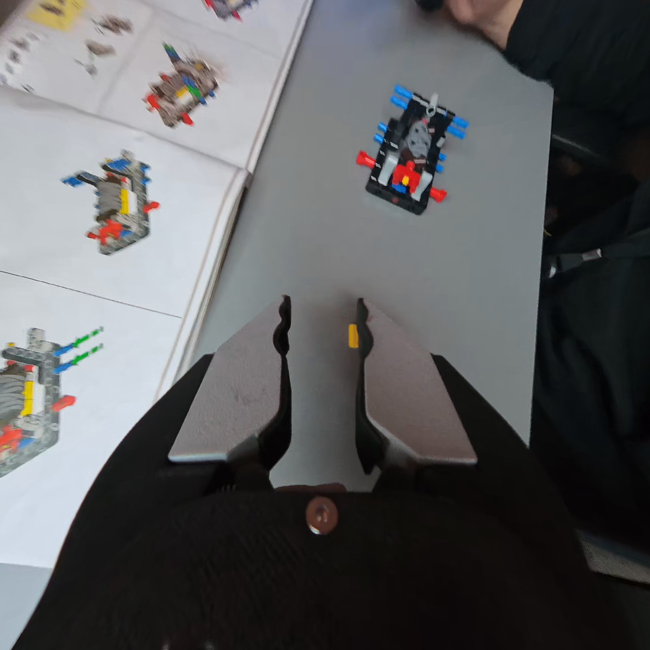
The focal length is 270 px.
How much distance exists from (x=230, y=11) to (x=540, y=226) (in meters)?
0.362

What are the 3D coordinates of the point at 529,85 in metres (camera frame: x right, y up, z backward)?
(0.252, 0.295, -0.336)

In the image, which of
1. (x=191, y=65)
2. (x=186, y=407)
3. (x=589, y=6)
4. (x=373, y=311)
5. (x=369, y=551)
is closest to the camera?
(x=369, y=551)

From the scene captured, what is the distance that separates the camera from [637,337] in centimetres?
23.3

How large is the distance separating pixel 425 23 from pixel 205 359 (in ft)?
1.497

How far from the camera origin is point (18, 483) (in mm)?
143

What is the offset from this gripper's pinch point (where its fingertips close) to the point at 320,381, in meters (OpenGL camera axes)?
(-0.003, -0.055, -0.041)

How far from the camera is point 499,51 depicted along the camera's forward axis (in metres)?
0.338

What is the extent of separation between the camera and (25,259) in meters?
0.167

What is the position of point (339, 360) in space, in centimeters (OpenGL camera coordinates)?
(1.1, -2.6, -20.0)

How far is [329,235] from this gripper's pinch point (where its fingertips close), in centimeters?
9.2

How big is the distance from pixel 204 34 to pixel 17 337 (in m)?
0.283

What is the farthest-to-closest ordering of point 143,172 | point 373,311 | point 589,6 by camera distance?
point 589,6 > point 143,172 > point 373,311

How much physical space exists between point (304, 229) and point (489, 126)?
0.844 ft

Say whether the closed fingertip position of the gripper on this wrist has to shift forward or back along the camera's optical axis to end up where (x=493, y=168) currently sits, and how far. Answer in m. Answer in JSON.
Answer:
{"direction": "forward", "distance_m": 0.134}

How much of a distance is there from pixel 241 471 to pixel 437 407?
53mm

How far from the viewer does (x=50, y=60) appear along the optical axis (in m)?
0.200

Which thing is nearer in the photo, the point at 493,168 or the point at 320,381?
the point at 320,381

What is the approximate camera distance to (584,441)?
258 millimetres

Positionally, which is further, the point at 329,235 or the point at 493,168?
the point at 493,168

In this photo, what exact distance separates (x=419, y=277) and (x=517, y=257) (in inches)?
4.42

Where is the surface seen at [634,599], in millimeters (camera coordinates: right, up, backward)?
(239, -212, -211)

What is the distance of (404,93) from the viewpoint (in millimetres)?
229

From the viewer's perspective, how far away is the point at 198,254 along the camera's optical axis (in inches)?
7.33

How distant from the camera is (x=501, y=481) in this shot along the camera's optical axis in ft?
0.193

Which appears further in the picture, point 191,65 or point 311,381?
point 191,65

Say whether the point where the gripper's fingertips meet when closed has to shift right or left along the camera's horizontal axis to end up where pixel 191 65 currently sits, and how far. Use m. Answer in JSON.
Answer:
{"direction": "left", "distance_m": 0.111}
